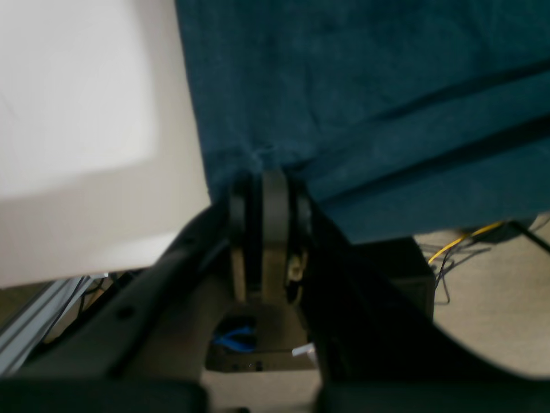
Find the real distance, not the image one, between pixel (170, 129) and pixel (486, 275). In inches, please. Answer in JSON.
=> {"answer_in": 48}
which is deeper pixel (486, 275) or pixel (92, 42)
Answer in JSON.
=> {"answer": "pixel (486, 275)"}
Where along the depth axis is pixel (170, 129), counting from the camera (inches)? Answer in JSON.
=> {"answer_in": 6}
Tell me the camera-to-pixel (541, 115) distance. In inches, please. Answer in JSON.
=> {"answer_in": 5}
